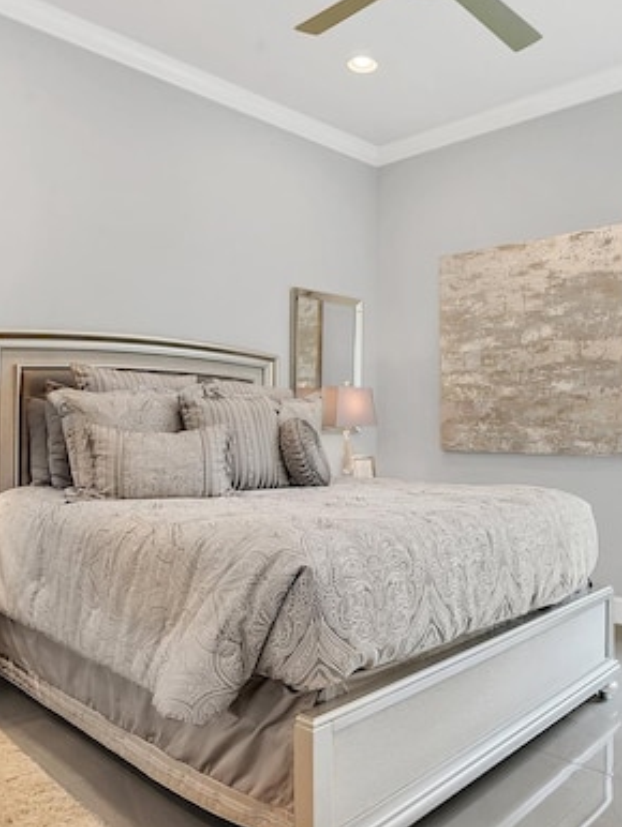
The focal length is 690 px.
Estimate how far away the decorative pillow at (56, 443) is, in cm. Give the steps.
Endpoints: (47, 398), (61, 488)
Real size ≈ 38.6 cm
Size in pixels = √((61 − 47)² + (488 − 398)²) = 91 px
Distance = focal length × real size ÷ size in pixels = 690 × 38.6 ÷ 91 = 292.7 cm
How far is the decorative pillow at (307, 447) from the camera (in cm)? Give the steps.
Endpoints: (292, 417), (314, 486)
Real size ≈ 34.6 cm
Size in pixels = √((314 − 292)² + (486 − 417)²) = 72 px
Distance = focal length × real size ÷ size in pixels = 690 × 34.6 ÷ 72 = 331.6 cm
